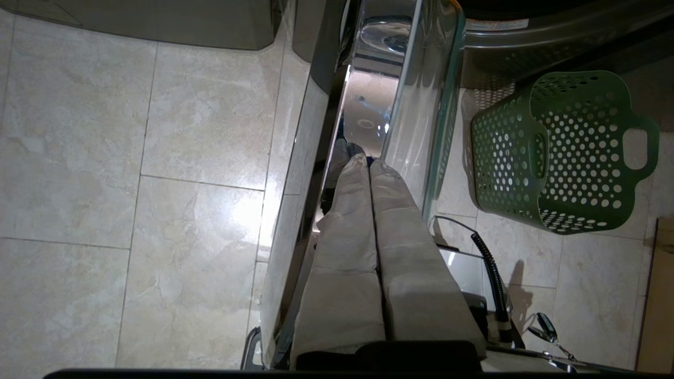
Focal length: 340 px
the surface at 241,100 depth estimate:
0.971 m.
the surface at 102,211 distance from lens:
0.930 m.
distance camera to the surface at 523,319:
1.135 m.
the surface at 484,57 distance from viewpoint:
0.814 m.
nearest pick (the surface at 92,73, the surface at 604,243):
The surface at 92,73.
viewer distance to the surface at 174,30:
0.832 m.
